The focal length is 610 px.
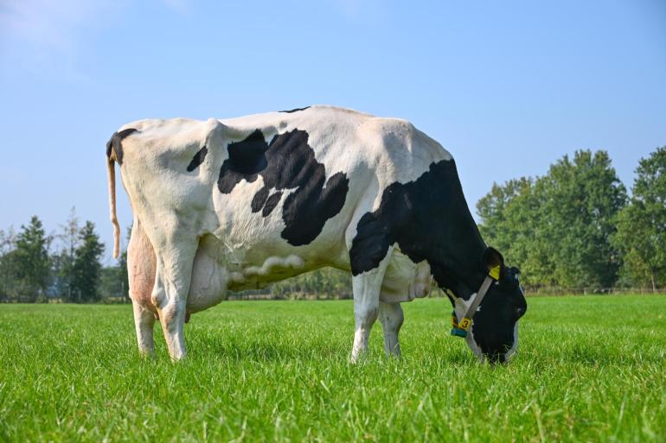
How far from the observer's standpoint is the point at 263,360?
5.58 meters

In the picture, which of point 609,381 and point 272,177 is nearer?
point 609,381

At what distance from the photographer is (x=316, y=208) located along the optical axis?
5793 millimetres

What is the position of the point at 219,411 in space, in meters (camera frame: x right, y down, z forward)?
(-0.58, 0.97, 3.10)

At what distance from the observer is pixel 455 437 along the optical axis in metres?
2.62

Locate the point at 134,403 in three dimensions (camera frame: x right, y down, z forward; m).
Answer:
(-1.15, 1.06, 3.51)

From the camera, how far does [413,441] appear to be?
2.61 m

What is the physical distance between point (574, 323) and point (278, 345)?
443 inches

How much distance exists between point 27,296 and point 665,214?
7749 cm

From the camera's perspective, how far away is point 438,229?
594cm

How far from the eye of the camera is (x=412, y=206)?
18.9 ft

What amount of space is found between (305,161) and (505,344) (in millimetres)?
2715

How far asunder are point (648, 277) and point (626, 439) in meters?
73.8

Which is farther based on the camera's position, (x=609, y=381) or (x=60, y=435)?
(x=609, y=381)

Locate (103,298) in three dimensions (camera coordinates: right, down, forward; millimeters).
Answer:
(-29684, 9951, 78375)

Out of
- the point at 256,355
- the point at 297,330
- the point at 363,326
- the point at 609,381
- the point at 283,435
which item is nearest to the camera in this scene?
the point at 283,435

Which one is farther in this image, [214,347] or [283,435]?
[214,347]

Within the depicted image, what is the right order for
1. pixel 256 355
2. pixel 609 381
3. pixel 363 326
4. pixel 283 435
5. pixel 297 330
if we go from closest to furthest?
pixel 283 435 < pixel 609 381 < pixel 363 326 < pixel 256 355 < pixel 297 330

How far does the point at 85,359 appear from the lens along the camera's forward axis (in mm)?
6145

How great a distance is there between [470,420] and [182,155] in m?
4.19

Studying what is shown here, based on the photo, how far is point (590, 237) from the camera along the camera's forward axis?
77312 mm

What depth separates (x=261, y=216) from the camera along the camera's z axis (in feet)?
19.2

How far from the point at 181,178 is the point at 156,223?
52 cm
